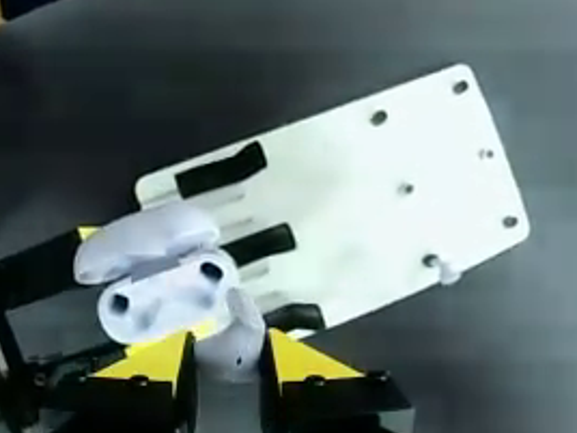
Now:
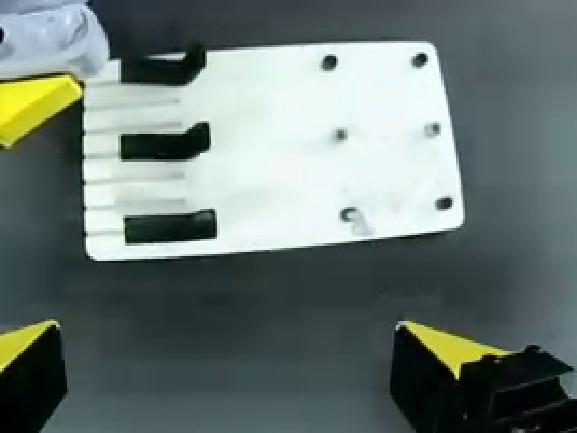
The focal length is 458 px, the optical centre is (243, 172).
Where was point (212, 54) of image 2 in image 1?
[264, 142]
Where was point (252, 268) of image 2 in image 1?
[354, 333]
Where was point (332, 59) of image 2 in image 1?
[381, 114]
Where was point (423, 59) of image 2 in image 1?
[463, 86]
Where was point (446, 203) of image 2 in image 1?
[512, 221]
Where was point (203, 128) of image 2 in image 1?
[284, 229]
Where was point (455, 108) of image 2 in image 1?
[500, 125]
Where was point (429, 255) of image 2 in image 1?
[505, 269]
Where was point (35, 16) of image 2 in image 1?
[156, 278]
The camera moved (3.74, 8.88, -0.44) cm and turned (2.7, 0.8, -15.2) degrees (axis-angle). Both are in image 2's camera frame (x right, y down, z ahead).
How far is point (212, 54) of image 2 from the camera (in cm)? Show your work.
In image 1: (264, 142)
Lens distortion: small
Corrected for the turn = (264, 142) rotated by (-2.7, -0.8, 15.2) degrees = (262, 169)
Shift in y = 169 − 54 = 115 px
Pixels from centre = 169 − 172 = -3 px
Depth = (focal length × move down − pixels from centre × move ahead) ÷ shift = (458 × 8.88 − (-3) × (-0.44)) ÷ 115 = (4067.04 − 1.32) ÷ 115 = 4065.72 ÷ 115 = 35.4 cm
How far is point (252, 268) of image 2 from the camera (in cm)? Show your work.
In image 1: (354, 333)
Lens distortion: too large to triangulate
Estimated depth ≈ 33.6 cm
